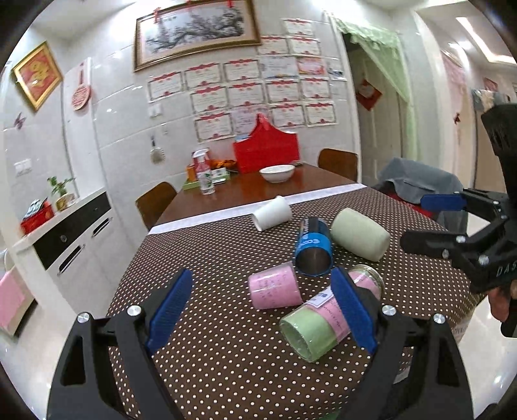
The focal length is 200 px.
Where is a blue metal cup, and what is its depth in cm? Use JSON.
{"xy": [313, 247], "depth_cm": 31.1}
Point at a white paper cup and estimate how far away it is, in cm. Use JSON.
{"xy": [272, 213], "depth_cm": 50.0}
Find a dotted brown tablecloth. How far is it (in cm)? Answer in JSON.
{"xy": [210, 258], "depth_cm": 43.9}
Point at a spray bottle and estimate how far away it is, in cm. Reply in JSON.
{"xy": [204, 174], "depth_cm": 90.7}
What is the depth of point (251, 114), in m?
1.31
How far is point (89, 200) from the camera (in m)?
1.03
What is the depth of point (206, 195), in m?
0.92
